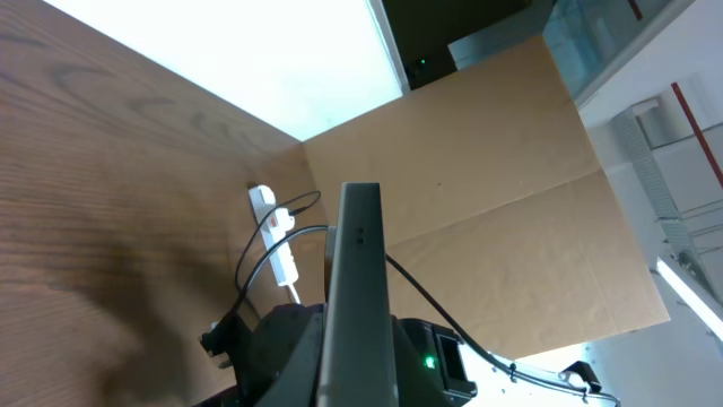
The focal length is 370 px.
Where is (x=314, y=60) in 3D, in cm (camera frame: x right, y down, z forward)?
(-10.6, -30.7, 78.2)

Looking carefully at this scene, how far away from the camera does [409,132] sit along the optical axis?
1084 mm

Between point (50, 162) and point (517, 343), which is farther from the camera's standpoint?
point (517, 343)

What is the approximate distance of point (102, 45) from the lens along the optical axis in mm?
503

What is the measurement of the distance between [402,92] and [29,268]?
964 mm

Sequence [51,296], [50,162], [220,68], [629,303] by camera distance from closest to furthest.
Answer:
[51,296] → [50,162] → [220,68] → [629,303]

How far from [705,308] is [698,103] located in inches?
54.87

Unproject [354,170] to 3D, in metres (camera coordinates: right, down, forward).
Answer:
(-0.031, -0.105, 1.128)

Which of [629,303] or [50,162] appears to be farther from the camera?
[629,303]

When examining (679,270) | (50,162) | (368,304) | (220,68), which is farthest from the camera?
(679,270)

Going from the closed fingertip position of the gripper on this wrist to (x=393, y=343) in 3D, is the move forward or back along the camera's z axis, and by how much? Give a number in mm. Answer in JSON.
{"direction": "back", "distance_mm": 22}

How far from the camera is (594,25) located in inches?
107.98

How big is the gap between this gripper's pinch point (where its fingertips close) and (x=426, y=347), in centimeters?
24.4

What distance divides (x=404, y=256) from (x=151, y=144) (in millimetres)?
722

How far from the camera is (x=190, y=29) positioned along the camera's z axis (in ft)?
1.870

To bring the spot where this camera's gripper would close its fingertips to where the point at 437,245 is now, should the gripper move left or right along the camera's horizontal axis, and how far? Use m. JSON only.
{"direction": "right", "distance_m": 0.208}

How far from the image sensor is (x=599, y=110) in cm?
259.4

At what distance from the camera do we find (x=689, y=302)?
244.1cm

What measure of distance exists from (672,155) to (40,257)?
11.349ft

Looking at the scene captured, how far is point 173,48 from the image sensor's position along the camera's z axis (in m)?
0.593

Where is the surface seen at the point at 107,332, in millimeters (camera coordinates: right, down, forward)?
(-260, 130, 368)

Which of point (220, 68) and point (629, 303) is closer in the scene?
point (220, 68)

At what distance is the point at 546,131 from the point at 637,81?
75.08 inches

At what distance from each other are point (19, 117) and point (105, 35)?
0.221 metres

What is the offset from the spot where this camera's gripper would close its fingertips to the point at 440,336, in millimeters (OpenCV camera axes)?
(70, 86, 237)

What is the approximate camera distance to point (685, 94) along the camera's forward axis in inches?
101.28

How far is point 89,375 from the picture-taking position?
0.337 m
